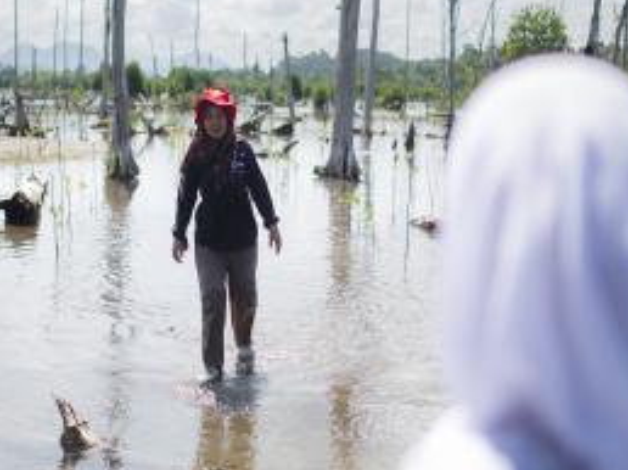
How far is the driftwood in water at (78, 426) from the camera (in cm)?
610.2
